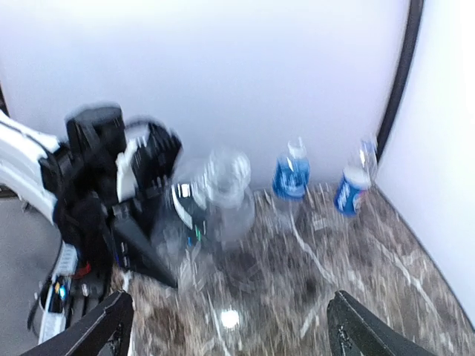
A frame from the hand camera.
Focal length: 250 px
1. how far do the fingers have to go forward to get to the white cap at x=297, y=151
That'd be 36.3 centimetres.
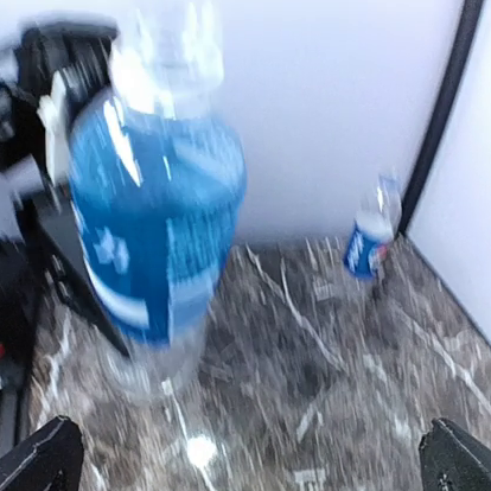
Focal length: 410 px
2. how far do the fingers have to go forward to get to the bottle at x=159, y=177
That'd be 4.2 centimetres.
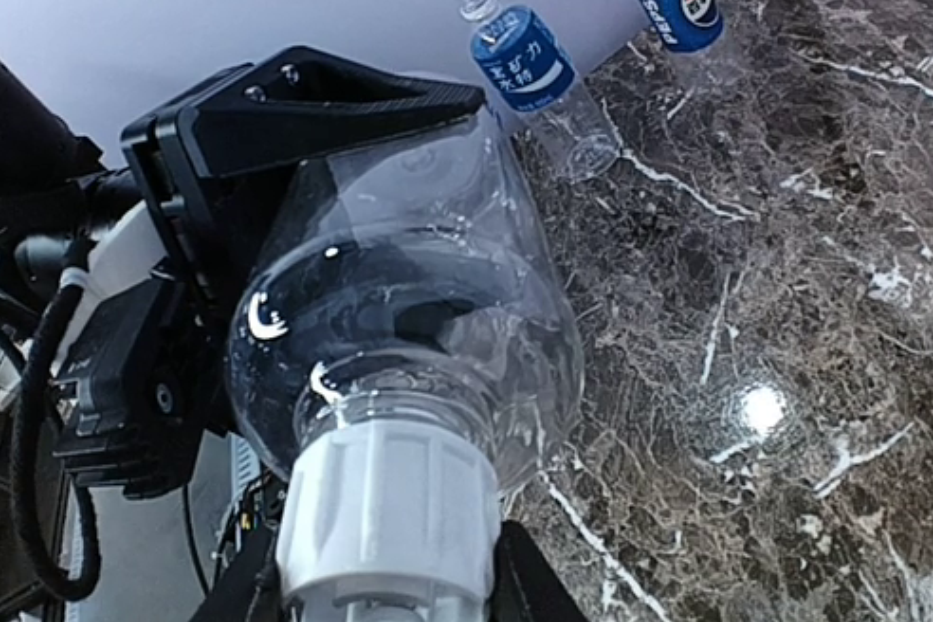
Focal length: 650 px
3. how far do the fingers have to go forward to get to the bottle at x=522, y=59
That'd be 43.5 centimetres.
